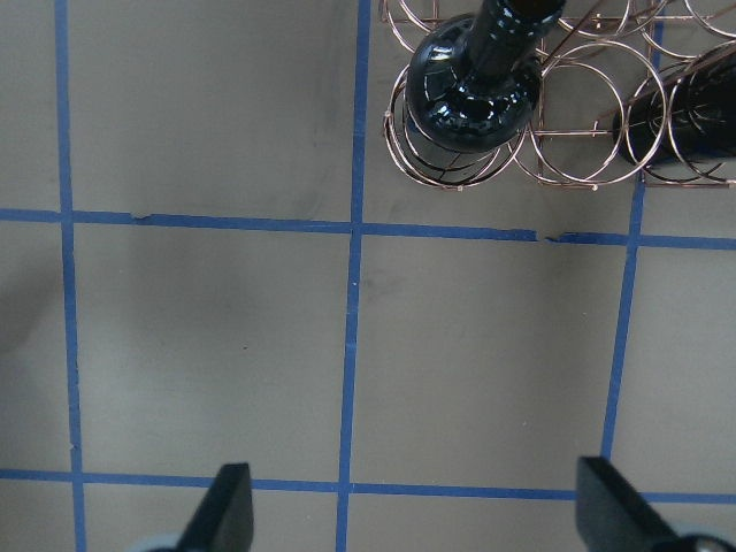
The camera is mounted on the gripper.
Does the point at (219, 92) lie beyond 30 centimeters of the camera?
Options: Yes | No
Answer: Yes
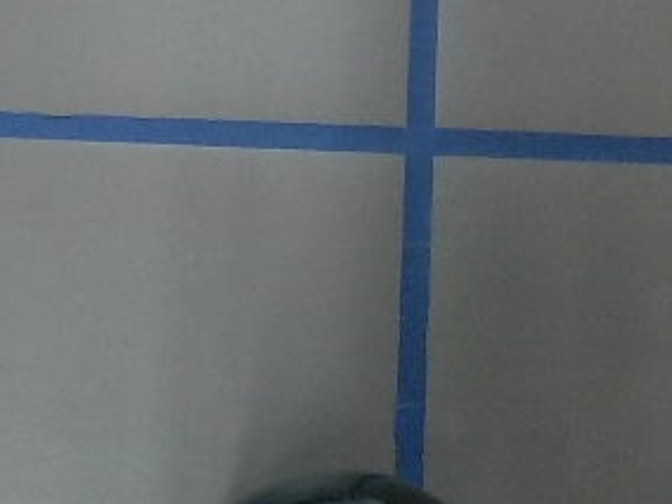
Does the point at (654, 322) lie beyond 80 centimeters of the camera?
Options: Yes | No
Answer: No
